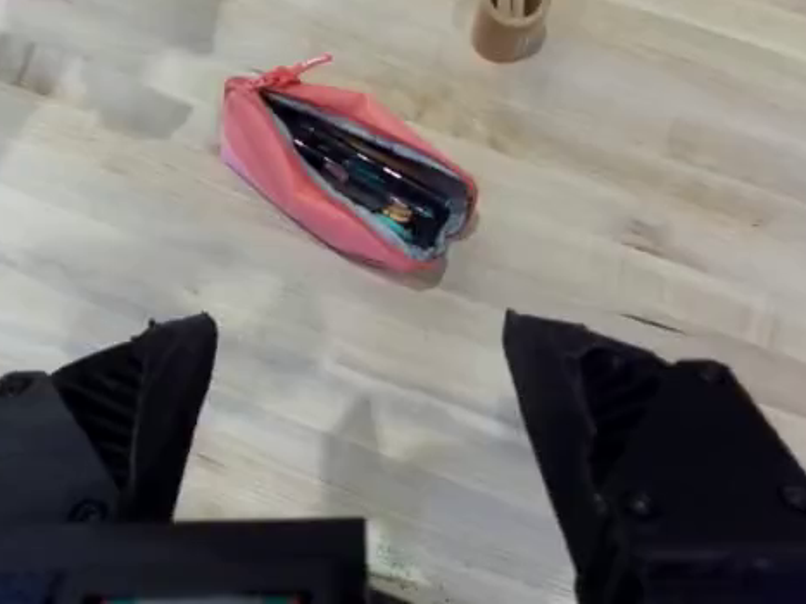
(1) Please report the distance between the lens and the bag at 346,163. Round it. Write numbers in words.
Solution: twenty inches
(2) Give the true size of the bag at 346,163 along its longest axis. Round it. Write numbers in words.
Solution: eight inches
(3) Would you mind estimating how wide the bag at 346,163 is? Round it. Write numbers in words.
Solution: five inches
